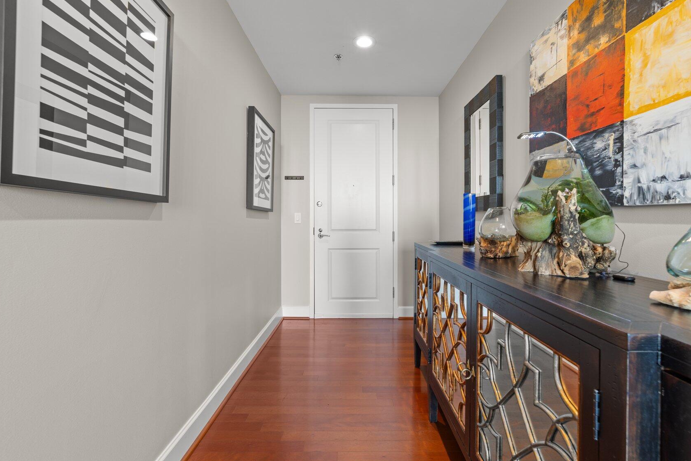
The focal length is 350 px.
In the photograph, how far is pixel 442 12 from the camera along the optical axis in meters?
2.19

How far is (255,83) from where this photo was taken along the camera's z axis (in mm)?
2797

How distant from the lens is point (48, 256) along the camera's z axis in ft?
2.98

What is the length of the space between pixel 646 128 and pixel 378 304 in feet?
10.1

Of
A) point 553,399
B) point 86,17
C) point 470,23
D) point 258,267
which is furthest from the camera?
point 258,267

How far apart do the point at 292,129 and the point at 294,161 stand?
0.35 m

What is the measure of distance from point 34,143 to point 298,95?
3.20 m

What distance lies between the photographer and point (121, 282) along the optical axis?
118cm

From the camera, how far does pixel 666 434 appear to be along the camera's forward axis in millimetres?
501

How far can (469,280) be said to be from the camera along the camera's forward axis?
1188 mm

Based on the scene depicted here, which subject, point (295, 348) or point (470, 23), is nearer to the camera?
point (470, 23)

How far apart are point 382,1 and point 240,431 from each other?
2.57m

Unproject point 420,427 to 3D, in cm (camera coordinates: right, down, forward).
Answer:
(39, 102, 183)

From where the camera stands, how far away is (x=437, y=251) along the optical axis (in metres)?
1.82

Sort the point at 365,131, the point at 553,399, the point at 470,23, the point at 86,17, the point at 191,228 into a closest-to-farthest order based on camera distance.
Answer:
the point at 553,399, the point at 86,17, the point at 191,228, the point at 470,23, the point at 365,131

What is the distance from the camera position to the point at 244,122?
2.50 metres

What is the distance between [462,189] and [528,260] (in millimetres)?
1968

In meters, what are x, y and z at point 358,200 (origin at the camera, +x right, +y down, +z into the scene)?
(0.15, -0.34, 3.80)

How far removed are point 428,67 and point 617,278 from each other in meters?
2.57

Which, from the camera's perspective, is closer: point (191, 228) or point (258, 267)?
point (191, 228)

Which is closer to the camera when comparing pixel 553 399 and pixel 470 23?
pixel 553 399

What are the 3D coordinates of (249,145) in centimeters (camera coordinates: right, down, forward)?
(-71, -63, 258)

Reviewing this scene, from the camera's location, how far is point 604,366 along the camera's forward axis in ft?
1.81
